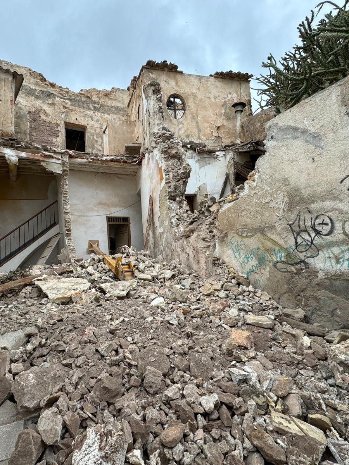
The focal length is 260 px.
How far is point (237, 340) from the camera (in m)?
2.90
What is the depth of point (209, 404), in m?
2.16
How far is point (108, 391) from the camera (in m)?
2.34
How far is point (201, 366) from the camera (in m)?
2.56
